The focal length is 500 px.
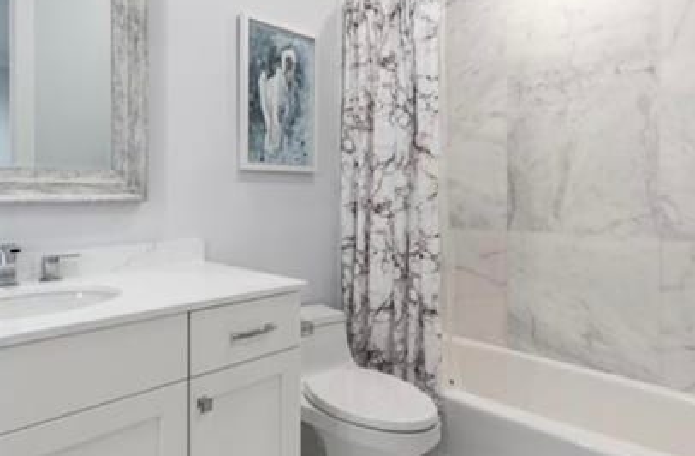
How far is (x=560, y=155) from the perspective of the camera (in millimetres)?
2350

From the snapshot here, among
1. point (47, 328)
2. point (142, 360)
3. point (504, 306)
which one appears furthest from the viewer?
point (504, 306)

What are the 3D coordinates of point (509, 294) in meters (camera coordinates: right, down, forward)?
(0.75, 0.31, 2.52)

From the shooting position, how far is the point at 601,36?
7.25 feet

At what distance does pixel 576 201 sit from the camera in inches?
91.1

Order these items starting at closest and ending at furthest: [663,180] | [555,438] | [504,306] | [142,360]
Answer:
[142,360], [555,438], [663,180], [504,306]

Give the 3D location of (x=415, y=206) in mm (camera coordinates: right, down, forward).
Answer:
(253, -87, 1983)

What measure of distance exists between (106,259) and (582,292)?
1.94 meters

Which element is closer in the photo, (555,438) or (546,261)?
(555,438)

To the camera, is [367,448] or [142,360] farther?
[367,448]

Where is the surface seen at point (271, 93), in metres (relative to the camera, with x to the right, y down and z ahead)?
(-0.30, -0.52, 1.89)

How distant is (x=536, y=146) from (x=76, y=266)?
201cm

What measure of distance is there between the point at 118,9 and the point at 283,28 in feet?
2.23

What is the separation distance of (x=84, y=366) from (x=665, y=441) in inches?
80.8

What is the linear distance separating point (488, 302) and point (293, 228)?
1.10 metres

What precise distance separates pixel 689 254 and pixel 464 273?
0.91 meters

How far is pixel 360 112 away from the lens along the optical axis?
2116 mm

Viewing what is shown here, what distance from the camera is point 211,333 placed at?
1.14 metres

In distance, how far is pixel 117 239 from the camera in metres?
1.46

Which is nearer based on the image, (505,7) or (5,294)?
(5,294)

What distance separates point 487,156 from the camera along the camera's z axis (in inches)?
101

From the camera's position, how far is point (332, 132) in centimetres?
222

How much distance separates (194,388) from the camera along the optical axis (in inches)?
43.6
